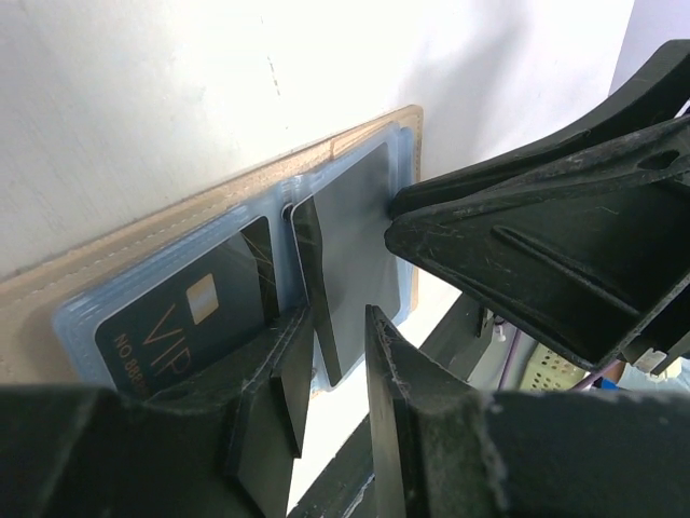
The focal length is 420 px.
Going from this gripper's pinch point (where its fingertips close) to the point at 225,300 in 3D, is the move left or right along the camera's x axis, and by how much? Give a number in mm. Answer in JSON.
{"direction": "left", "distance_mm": 29}

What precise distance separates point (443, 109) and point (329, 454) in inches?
7.10

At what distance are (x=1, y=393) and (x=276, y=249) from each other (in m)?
0.093

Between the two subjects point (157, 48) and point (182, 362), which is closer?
point (157, 48)

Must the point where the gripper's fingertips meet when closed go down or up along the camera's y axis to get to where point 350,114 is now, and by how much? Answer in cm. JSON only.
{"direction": "up", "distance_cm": 6.6}

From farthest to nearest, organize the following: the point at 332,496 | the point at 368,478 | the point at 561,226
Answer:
the point at 368,478
the point at 332,496
the point at 561,226

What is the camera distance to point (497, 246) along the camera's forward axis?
0.136m

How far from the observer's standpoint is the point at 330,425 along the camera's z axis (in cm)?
20.8

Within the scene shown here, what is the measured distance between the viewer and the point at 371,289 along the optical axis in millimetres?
183

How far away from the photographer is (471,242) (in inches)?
5.42

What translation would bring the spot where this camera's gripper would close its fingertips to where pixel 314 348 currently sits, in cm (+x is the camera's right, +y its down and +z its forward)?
(-0.9, 1.6, 1.2)

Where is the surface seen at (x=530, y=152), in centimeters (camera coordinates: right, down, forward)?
(6.8, -4.1, 15.8)

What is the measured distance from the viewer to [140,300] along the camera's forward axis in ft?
0.306

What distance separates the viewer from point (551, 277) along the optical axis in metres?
0.134

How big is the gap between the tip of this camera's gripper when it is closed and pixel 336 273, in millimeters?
14

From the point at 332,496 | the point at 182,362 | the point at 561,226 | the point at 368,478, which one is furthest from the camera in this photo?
the point at 368,478

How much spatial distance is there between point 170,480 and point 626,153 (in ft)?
0.448

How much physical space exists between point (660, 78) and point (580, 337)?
0.312 ft

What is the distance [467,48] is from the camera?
0.624 ft

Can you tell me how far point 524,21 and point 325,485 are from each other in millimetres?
279

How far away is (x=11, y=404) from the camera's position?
0.033m

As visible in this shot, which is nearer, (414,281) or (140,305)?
(140,305)

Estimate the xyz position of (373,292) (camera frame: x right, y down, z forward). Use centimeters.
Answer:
(1.0, 1.3, 18.5)

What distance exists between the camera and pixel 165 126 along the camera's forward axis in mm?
92

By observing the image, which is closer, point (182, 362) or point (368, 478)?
point (182, 362)

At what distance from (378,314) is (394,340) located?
0.024 m

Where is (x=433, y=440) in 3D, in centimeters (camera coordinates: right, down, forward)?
(0.8, 1.6, 3.9)
